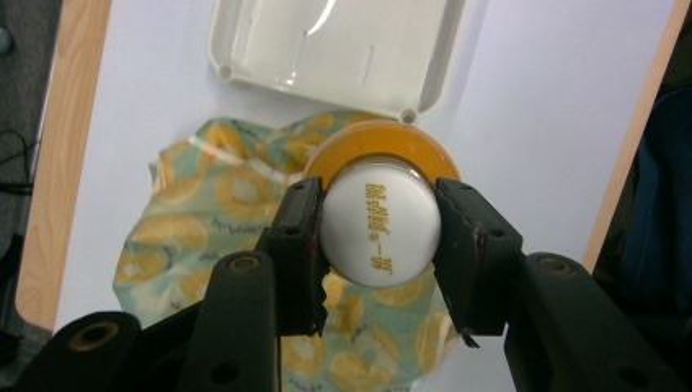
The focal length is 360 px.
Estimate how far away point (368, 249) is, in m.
0.093
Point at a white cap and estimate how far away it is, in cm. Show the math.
Pixel: (381, 213)
Opposite edges: (380, 159), (380, 286)
Size in the image = 286 − 159 = 127 px
True size ≈ 3.4 cm
Depth = focal length × true size ÷ size in the image = 360 × 3.4 ÷ 127 = 9.6 cm
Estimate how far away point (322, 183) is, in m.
0.114
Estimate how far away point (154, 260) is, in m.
0.274
